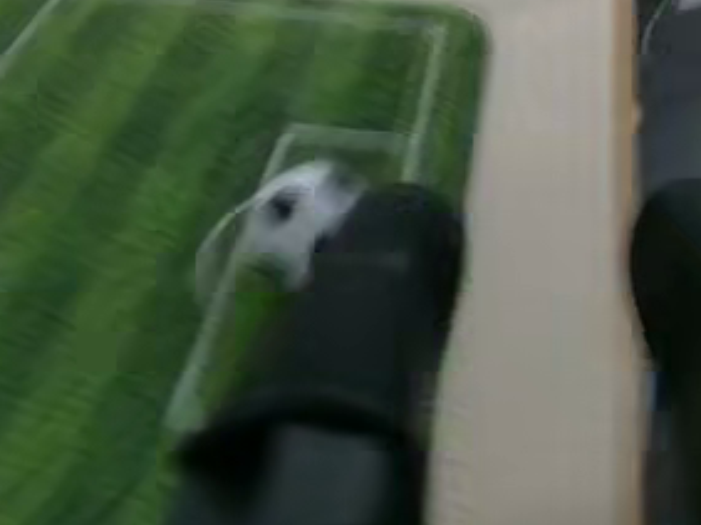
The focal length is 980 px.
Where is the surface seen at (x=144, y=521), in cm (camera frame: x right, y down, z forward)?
(-3.1, 4.0, 16.0)

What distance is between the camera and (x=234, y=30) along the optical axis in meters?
0.262

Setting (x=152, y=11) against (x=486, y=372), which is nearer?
(x=486, y=372)

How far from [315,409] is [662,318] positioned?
0.037 m

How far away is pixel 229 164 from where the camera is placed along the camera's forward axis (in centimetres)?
22.2

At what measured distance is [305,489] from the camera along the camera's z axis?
62 millimetres

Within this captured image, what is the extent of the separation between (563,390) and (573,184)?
0.057m

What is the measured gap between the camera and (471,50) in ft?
0.811

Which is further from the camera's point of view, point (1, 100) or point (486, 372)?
point (1, 100)

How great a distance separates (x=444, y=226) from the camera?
9.9cm

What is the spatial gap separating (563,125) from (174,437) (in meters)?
0.114

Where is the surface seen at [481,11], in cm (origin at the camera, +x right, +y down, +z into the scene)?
(3.6, -7.0, 26.3)

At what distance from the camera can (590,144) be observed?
22.0 cm

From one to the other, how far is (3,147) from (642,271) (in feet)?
0.586

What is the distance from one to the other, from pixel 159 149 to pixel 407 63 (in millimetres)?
65

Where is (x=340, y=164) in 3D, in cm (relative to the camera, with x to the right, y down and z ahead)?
(-0.2, -2.2, 21.9)

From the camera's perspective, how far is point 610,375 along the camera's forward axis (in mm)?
173

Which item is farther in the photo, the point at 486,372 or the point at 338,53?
the point at 338,53

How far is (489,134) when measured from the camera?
0.225 m

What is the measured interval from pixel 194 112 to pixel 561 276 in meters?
0.098

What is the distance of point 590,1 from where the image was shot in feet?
0.868
